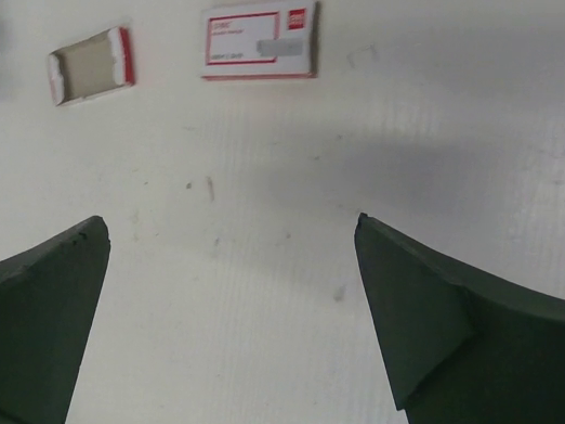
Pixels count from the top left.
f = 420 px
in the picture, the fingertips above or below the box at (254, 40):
Below.
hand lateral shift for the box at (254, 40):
0.011 m right.
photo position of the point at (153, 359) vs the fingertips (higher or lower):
Lower.
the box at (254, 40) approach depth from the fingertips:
0.119 m.
